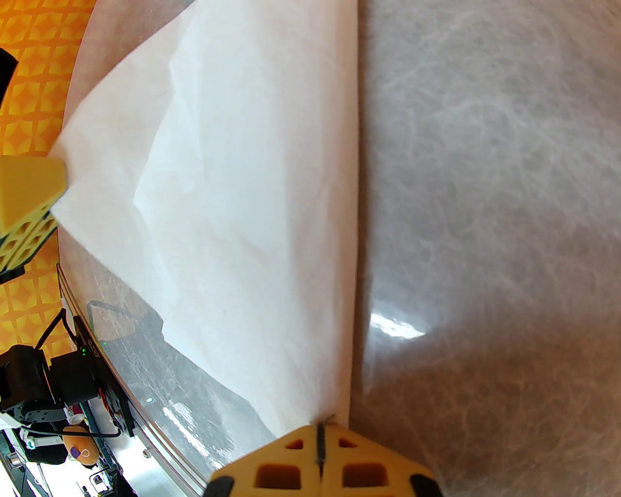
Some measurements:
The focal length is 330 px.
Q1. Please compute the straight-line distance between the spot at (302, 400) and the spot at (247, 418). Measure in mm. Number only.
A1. 44

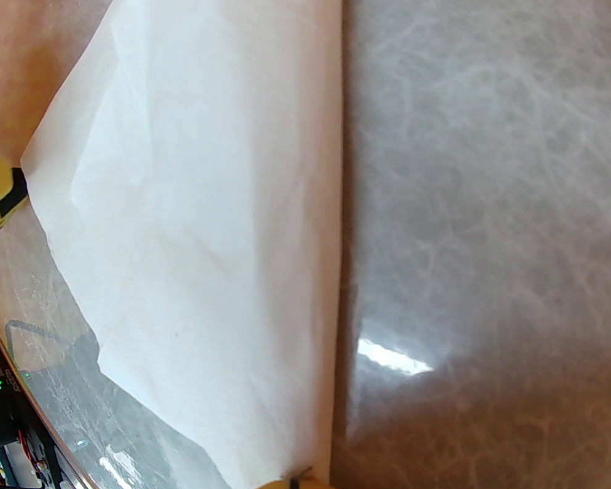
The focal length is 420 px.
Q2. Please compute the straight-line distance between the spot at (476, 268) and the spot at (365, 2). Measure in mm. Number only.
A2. 54

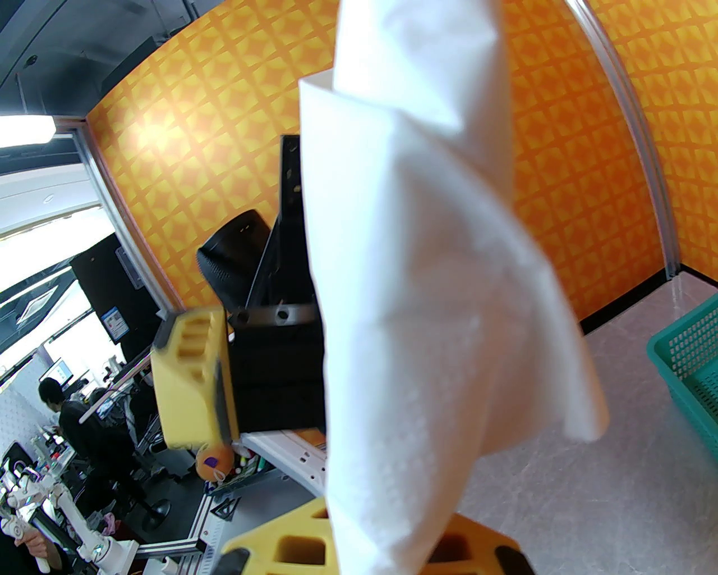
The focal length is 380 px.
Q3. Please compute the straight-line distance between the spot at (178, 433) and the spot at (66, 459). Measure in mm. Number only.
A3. 2919

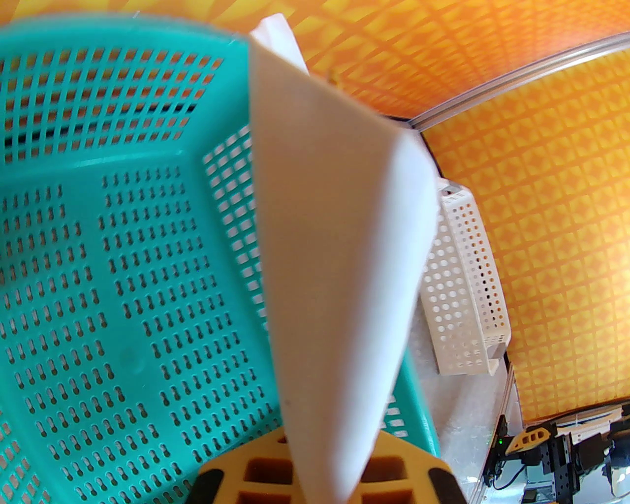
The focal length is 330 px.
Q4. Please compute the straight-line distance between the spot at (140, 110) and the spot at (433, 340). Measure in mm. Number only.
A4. 454

